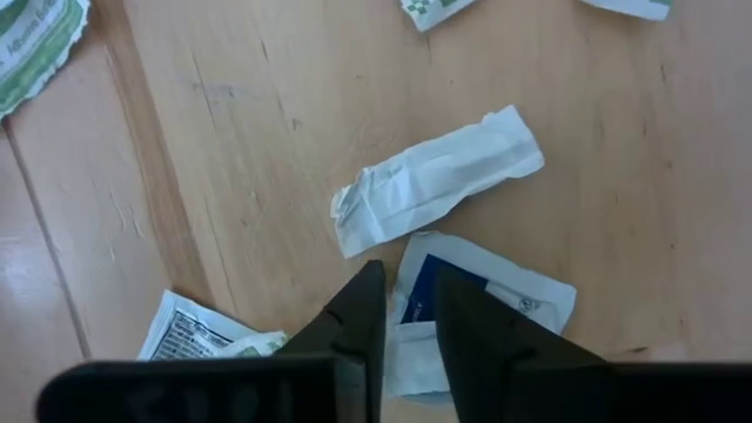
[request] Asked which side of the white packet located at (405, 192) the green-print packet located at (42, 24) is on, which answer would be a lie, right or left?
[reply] Right
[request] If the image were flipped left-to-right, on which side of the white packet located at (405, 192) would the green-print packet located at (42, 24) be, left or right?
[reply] Right
